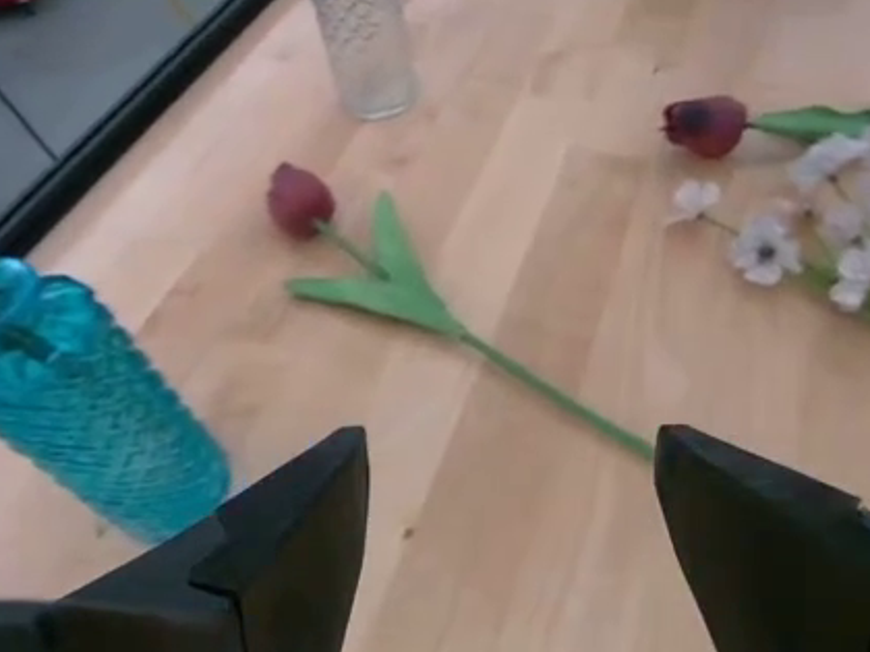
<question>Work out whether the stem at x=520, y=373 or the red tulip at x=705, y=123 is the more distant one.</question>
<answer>the red tulip</answer>
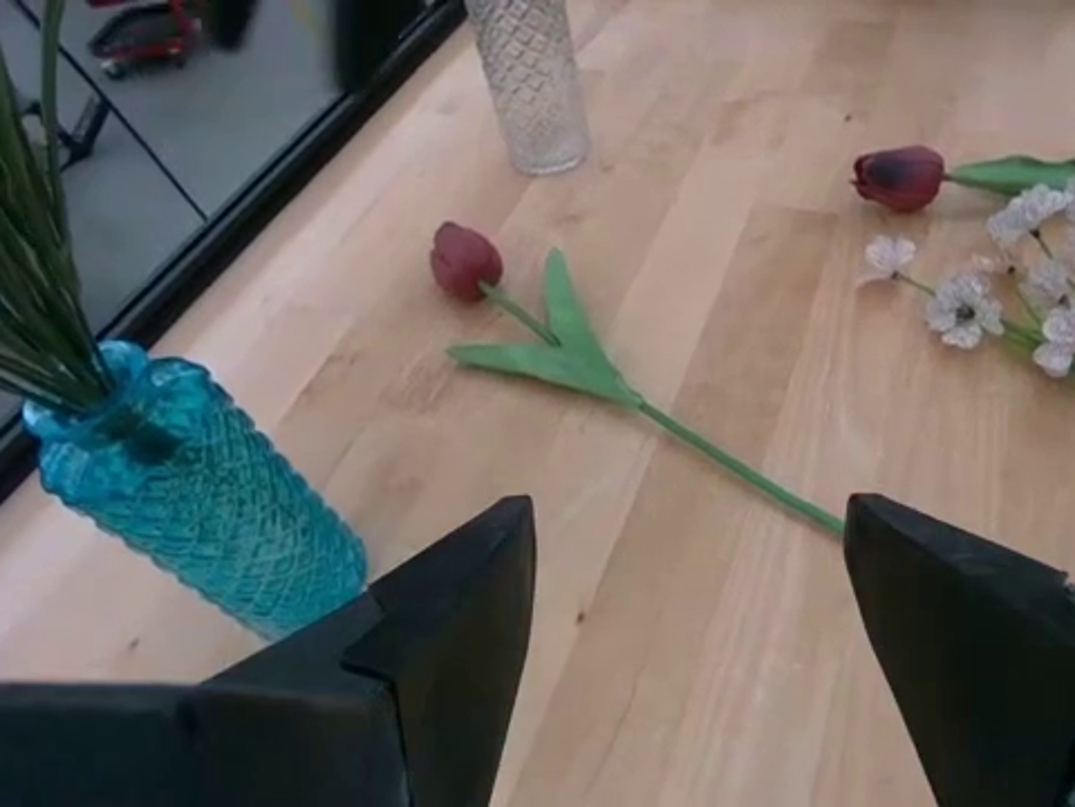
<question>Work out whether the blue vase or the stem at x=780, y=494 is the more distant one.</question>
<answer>the stem</answer>
